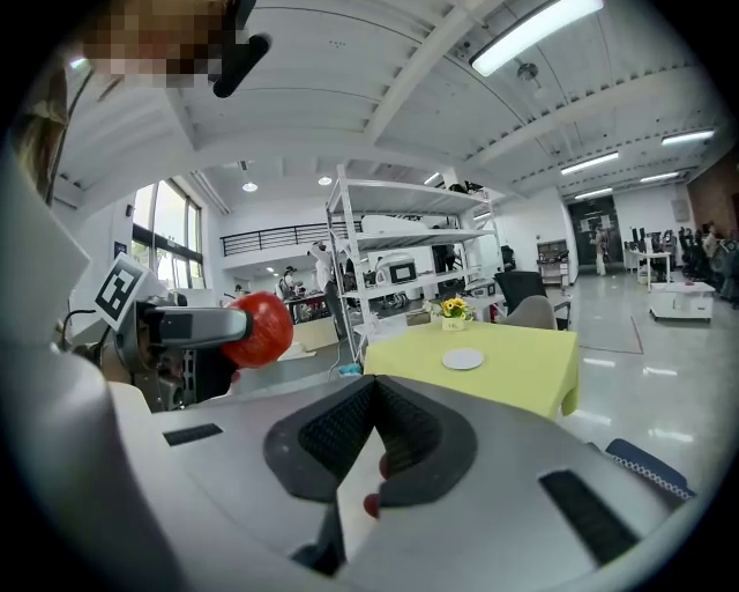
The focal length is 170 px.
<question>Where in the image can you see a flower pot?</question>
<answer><454, 310></answer>
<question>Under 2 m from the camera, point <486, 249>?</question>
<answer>no</answer>
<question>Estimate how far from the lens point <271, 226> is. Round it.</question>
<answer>6.0 m</answer>
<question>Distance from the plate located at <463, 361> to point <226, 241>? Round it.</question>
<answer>8.0 m</answer>
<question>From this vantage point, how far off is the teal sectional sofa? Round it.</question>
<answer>can't see any teal sectional sofa</answer>
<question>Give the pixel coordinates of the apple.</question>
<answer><263, 327></answer>
